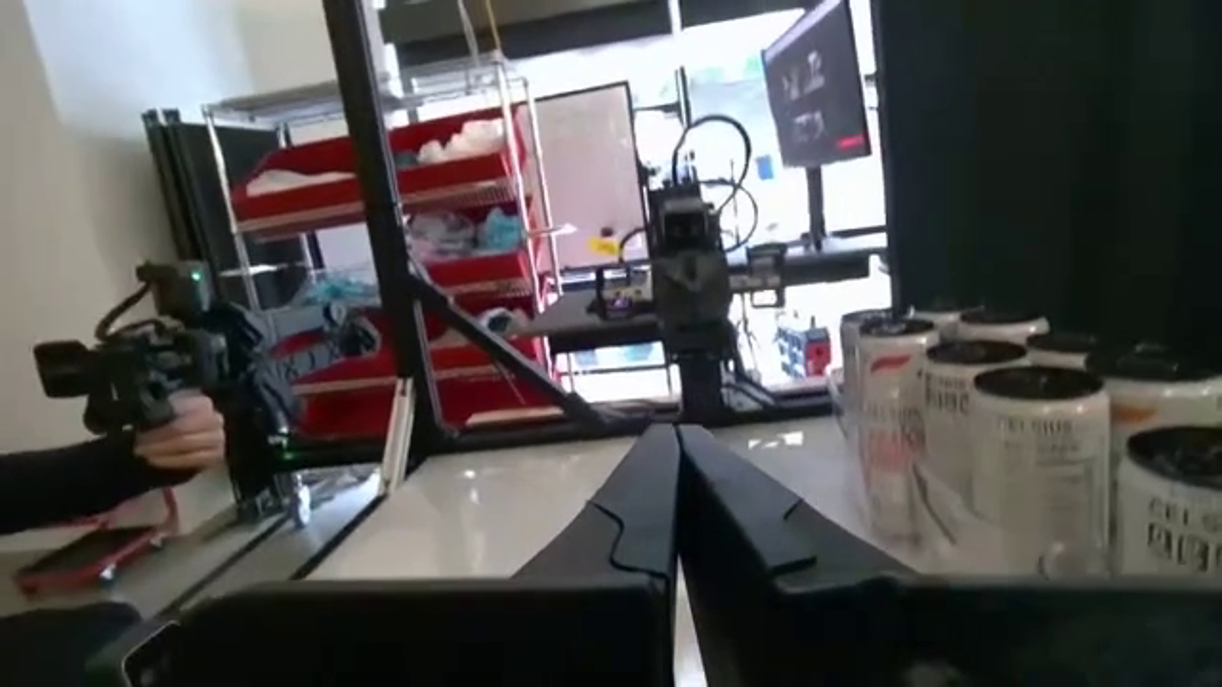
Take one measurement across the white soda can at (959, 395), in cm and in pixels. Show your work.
Real size ≈ 8.0 cm
Edges: (928, 469), (982, 342)
Size in the image = √((982 − 928)² + (469 − 342)²) = 138 px
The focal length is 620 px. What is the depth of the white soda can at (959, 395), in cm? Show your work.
Depth = focal length × real size / size in the image = 620 × 8.0 / 138 = 35.9 cm
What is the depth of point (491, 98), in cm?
317.6
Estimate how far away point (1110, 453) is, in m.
0.268
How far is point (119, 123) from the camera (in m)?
2.483
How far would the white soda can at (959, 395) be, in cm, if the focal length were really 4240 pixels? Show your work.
Depth = focal length × real size / size in the image = 4240 × 8.0 / 138 = 245.8 cm
